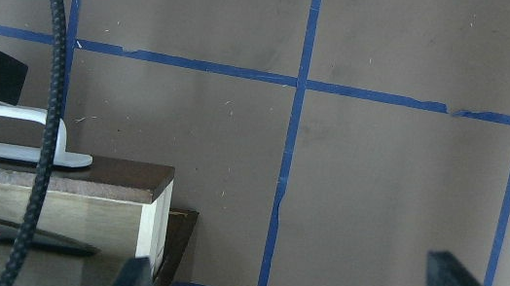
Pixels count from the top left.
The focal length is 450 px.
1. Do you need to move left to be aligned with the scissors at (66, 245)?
Yes.
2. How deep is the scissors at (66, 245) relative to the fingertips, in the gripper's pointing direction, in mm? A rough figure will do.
184 millimetres.
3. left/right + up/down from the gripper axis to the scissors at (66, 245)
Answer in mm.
159 millimetres to the left, then 76 millimetres down.
